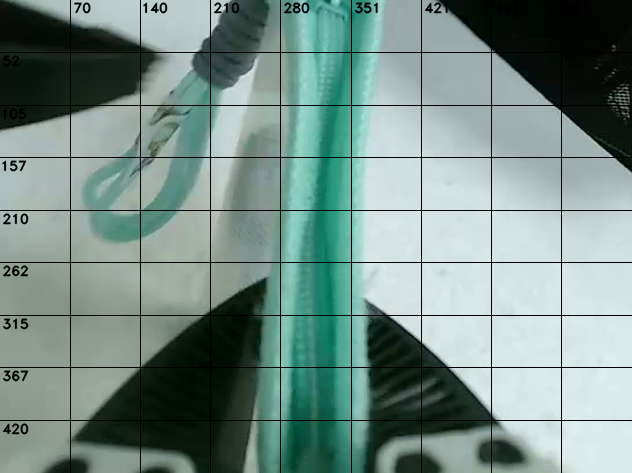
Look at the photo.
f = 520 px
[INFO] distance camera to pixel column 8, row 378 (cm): 27
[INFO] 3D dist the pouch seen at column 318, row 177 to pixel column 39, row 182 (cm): 25
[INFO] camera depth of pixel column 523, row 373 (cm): 36
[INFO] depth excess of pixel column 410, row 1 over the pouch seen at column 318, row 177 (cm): 40
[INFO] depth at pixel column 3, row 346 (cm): 27
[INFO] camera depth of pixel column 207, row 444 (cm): 9
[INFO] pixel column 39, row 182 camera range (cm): 31
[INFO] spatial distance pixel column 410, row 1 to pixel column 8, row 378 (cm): 47
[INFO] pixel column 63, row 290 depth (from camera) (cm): 29
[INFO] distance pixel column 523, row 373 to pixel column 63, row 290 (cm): 30
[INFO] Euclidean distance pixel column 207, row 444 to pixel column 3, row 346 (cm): 23
